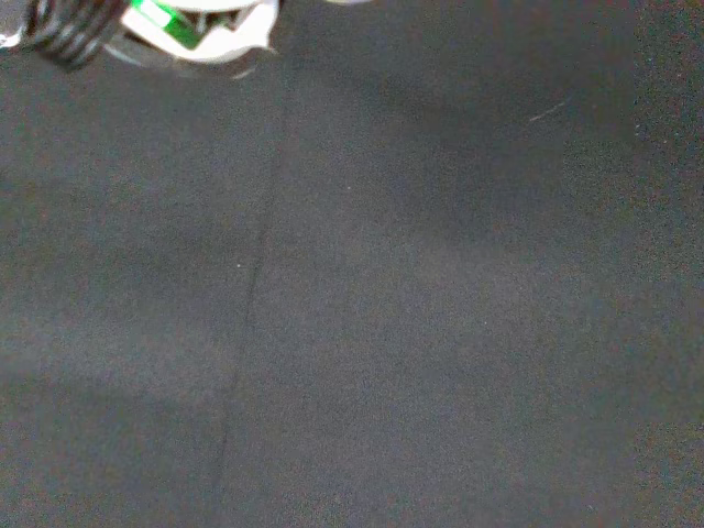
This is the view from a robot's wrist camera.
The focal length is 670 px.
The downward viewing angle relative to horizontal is 57 deg.
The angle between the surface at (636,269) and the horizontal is 0 deg.
